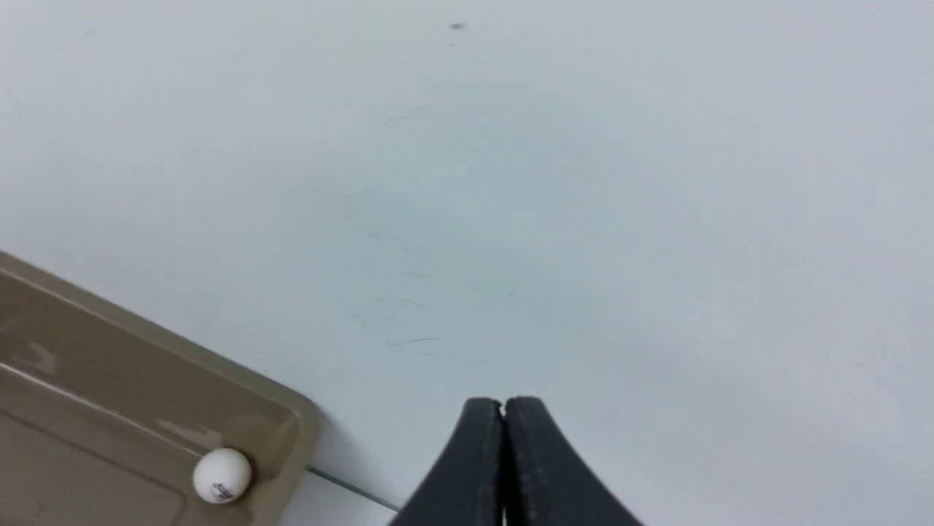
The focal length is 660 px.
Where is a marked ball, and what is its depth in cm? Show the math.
Pixel: (222, 475)
Edge pixels: (203, 456), (240, 494)
Size in pixels = sqrt((240 - 203)^2 + (494 - 456)^2) = 53 px
Actual size: about 4.0 cm
Distance = focal length * actual size / size in pixels = 660 * 4.0 / 53 = 49.8 cm
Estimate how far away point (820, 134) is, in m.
0.23
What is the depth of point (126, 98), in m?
0.30
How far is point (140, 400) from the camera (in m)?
0.50
